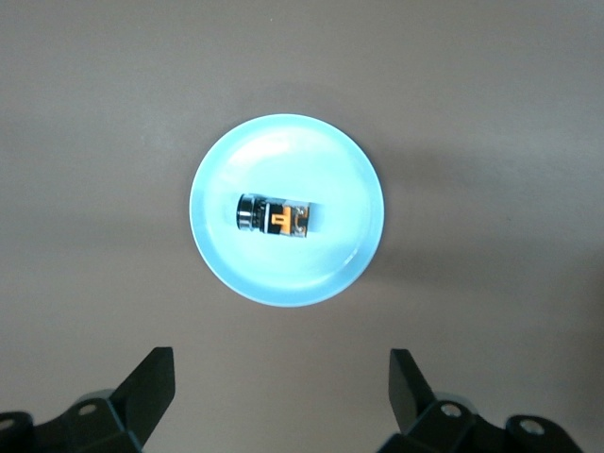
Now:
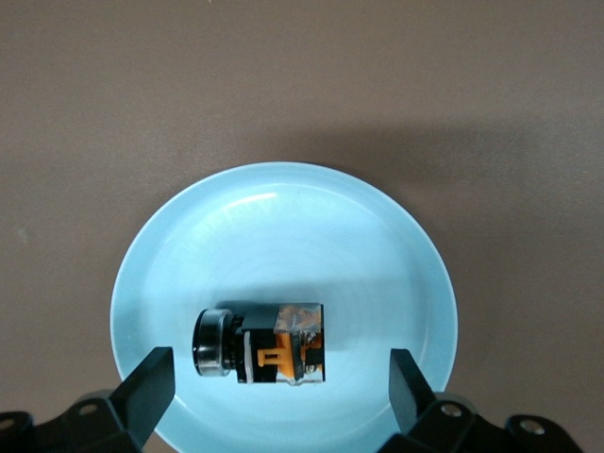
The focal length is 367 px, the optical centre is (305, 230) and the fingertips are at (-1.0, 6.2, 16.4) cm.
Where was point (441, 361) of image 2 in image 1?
[373, 240]
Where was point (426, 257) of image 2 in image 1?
[370, 180]
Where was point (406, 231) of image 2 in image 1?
[361, 164]
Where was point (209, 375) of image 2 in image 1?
[243, 229]
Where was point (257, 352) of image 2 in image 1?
[272, 216]
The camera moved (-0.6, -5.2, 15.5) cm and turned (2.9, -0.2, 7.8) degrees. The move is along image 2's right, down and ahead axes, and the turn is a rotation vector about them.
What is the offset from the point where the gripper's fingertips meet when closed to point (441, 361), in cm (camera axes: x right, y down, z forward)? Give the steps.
In image 1: (373, 240)
Lens distortion: small
Without the rotation = (373, 240) rotated by (-2.9, 0.2, -7.8) degrees = (376, 249)
Parallax in y = 249 − 361 = -112 px
Pixels from centre = 249 − 230 = 19 px
Depth = (focal length × move down − pixels from centre × move ahead) / parallax = (367 × (-5.2) − 19 × 15.5) / (-112) = (-1908.4 − 294.5) / (-112) = -2202.9 / (-112) = 19.7 cm
Right of the camera = (x − centre x) × depth / focal length = (441 − 305) × 19.7 / 367 = 7.3 cm
Down from the camera = (y − centre y) × depth / focal length = (361 − 230) × 19.7 / 367 = 7.0 cm
Offset = (right, down, depth) − fingertips = (7.3, 7.0, 19.7) − (-1.0, 6.2, 16.4) = (8.3, 0.8, 3.3) cm
Between the fingers? no
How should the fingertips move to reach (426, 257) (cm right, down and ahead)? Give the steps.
In image 1: (370, 180)
Lens distortion: small
Without the rotation = (370, 180) rotated by (-2.9, 0.2, -7.8) degrees = (365, 190)
Parallax in y = 190 − 257 = -67 px
Pixels from centre = 190 − 230 = -40 px
Depth = (focal length × move down − pixels from centre × move ahead) / parallax = (367 × (-5.2) − (-40) × 15.5) / (-67) = (-1908.4 − (-620)) / (-67) = -1288.4 / (-67) = 19.2 cm
Right of the camera = (x − centre x) × depth / focal length = (426 − 305) × 19.2 / 367 = 6.3 cm
Down from the camera = (y − centre y) × depth / focal length = (257 − 230) × 19.2 / 367 = 1.4 cm
Offset = (right, down, depth) − fingertips = (6.3, 1.4, 19.2) − (-1.0, 6.2, 16.4) = (7.3, -4.8, 2.8) cm
Between the fingers? no
